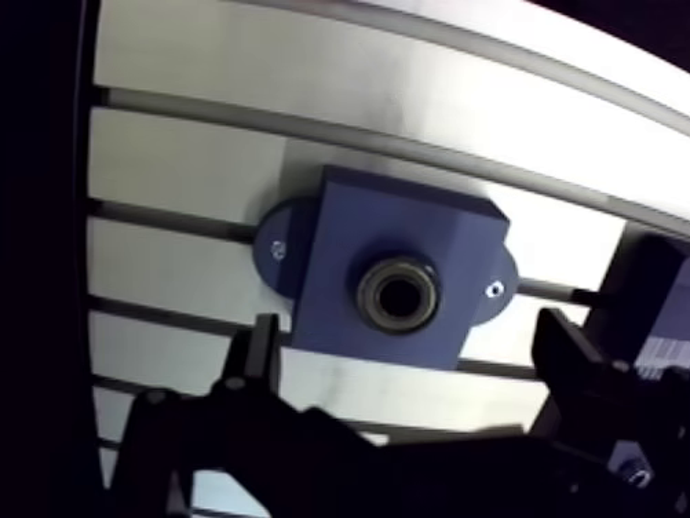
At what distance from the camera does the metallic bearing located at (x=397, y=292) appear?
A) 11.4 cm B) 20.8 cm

B

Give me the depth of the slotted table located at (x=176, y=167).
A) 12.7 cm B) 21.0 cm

B

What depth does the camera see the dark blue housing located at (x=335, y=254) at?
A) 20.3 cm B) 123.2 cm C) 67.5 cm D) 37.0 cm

A

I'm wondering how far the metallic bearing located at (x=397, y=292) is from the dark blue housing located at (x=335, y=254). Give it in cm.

2.9 cm.

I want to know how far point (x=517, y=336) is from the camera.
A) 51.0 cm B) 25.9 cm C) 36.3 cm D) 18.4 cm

B

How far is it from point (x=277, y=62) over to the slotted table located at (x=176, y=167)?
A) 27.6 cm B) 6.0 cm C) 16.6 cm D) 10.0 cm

B

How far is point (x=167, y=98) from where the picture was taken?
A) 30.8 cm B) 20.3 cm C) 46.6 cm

B

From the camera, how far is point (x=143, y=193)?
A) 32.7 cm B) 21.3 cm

B

